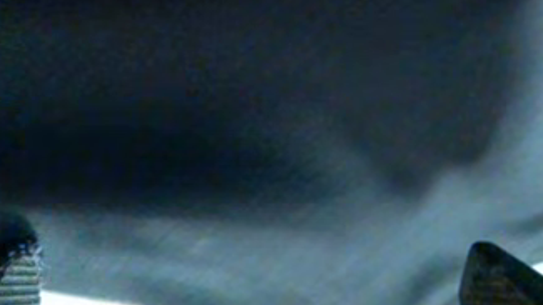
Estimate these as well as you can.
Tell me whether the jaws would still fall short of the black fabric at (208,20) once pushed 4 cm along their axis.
no
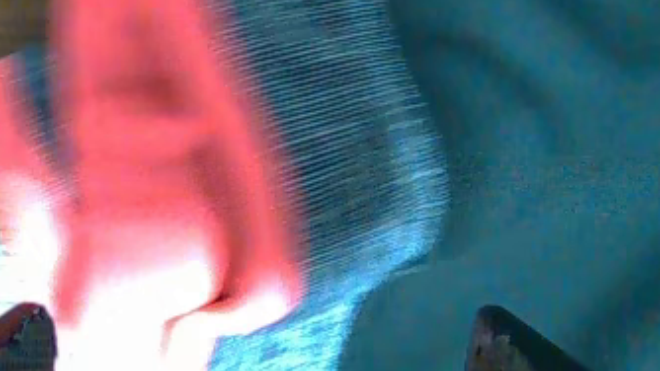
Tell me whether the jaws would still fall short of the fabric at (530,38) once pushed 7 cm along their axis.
yes
